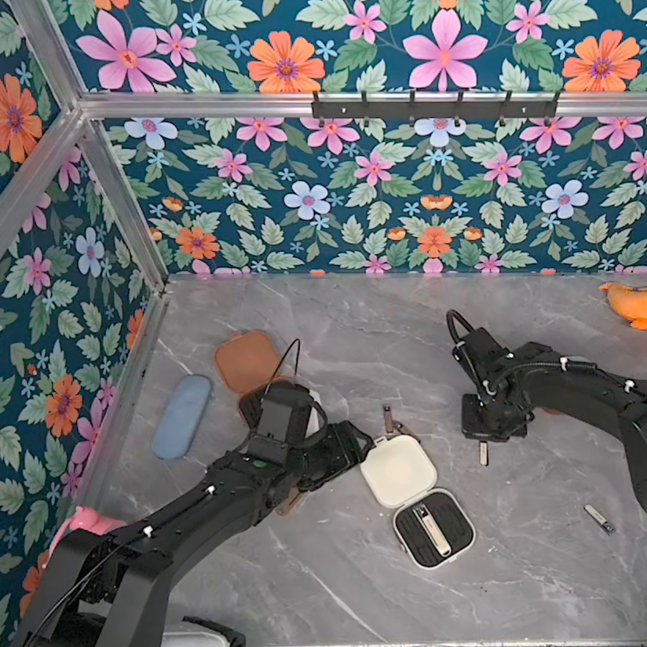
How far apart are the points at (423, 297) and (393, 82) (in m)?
0.43
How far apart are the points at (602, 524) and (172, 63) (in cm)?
98.5
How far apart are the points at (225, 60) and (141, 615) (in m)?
0.80
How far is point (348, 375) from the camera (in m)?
1.08
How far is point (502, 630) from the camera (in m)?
0.81
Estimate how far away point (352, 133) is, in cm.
101.0
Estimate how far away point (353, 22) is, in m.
0.86
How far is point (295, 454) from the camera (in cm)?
74.9
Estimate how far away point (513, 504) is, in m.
0.92
